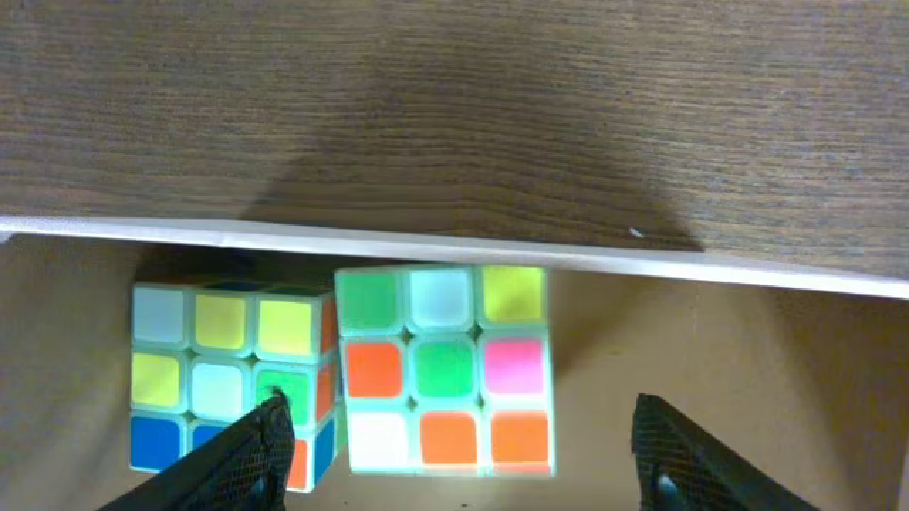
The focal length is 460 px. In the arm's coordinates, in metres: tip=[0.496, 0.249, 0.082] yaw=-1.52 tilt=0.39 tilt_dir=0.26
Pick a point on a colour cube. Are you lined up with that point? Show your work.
Colour cube: pixel (443, 325)
Going straight down, the gripper lands at: (459, 380)
Error right in the image: about -0.004 m
Error up in the image: about 0.015 m
Image right, in the arm's axes = (cos(yaw), sin(yaw)) = (cos(-1.52), sin(-1.52)) = (0.051, -0.999)
Image up, in the arm's axes = (-sin(yaw), cos(yaw)) = (0.999, 0.051)
Move = error right * image right + error up * image up = -0.004 * (0.051, -0.999) + 0.015 * (0.999, 0.051) = (0.015, 0.005) m
Target = tip + move = (0.496, 0.249) + (0.015, 0.005) = (0.511, 0.254) m
Distance to move = sqrt(0.015^2 + 0.005^2) = 0.016 m
Lined up (within 0.02 m)? 0.016 < 0.02, so yes
